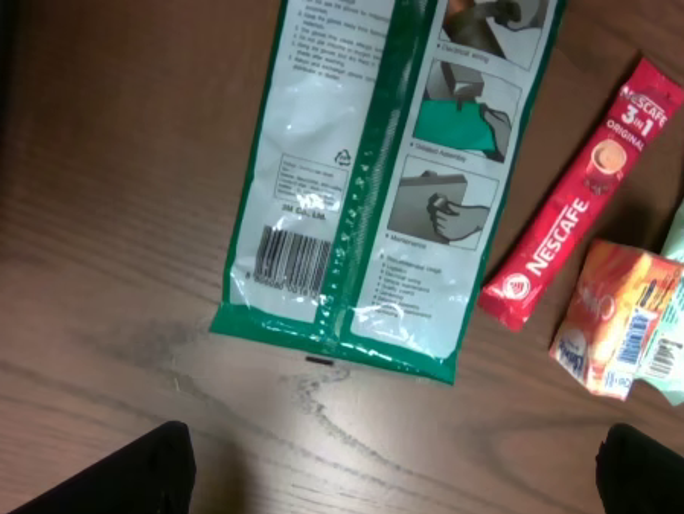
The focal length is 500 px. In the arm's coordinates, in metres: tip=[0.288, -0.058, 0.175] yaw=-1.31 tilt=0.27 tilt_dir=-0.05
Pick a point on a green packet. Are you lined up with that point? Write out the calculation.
Green packet: pixel (377, 189)
Where the gripper would land: (364, 274)
Gap right in the image ≈ 0.007 m
Gap up in the image ≈ 0.044 m
Image right, in the arm's axes = (cos(yaw), sin(yaw)) = (cos(-1.31), sin(-1.31)) = (0.258, -0.966)
Image up, in the arm's axes = (-sin(yaw), cos(yaw)) = (0.966, 0.258)
Move = gap right × image right + gap up × image up = 0.007 × (0.258, -0.966) + 0.044 × (0.966, 0.258) = (0.044, 0.005) m
New position = tip + move = (0.288, -0.058) + (0.044, 0.005) = (0.332, -0.053) m
Distance to move = √(0.044² + 0.005²) = 0.044 m
Lined up (within 0.02 m)? 0.044 ≥ 0.02, so no
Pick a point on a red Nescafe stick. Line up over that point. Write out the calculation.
Red Nescafe stick: pixel (651, 98)
Where the gripper would land: (364, 274)
Gap right in the image ≈ 0.150 m
Gap up in the image ≈ 0.092 m
Image right, in the arm's axes = (cos(yaw), sin(yaw)) = (cos(-1.31), sin(-1.31)) = (0.258, -0.966)
Image up, in the arm's axes = (-sin(yaw), cos(yaw)) = (0.966, 0.258)
Move = gap right × image right + gap up × image up = 0.150 × (0.258, -0.966) + 0.092 × (0.966, 0.258) = (0.128, -0.121) m
New position = tip + move = (0.288, -0.058) + (0.128, -0.121) = (0.416, -0.179) m
Distance to move = √(0.128² + (-0.121)²) = 0.176 m
Already lined up (within 0.02 m)? 0.176 ≥ 0.02, so no
